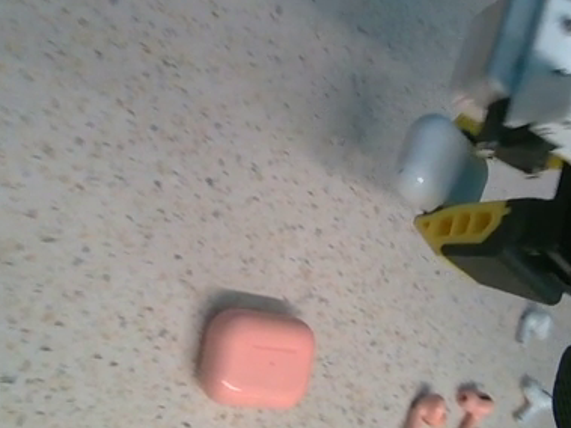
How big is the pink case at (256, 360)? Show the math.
Real span ≈ 4.3 cm
Endpoints: (249, 406), (264, 312)
Span in pixels = √((264 − 249)² + (406 − 312)²) = 95 px
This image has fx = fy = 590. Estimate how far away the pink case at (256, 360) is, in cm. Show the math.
Distance from the camera = focal length × real span / span in pixels = 590 × 4.3 / 95 = 26.7 cm
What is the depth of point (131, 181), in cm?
26.8
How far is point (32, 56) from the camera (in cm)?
24.7
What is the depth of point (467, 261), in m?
0.253
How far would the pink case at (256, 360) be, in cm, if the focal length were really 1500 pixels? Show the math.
Distance from the camera = focal length × real span / span in pixels = 1500 × 4.3 / 95 = 67.9 cm
